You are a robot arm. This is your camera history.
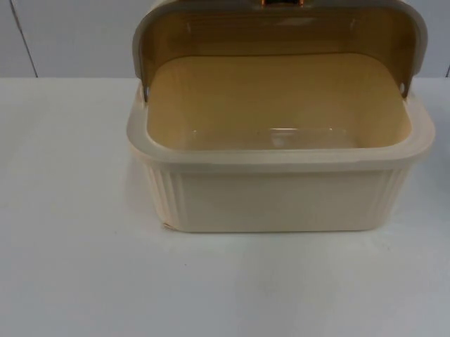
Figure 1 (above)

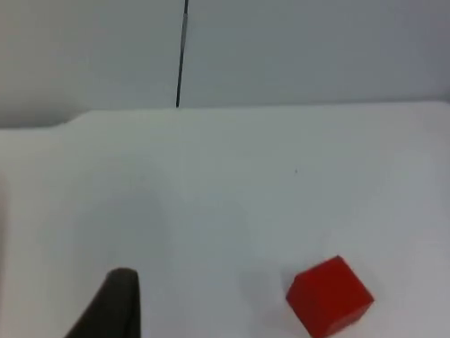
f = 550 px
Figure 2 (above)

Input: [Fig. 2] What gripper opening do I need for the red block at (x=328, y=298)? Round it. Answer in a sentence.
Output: For the red block at (x=328, y=298), the width is 7 cm.
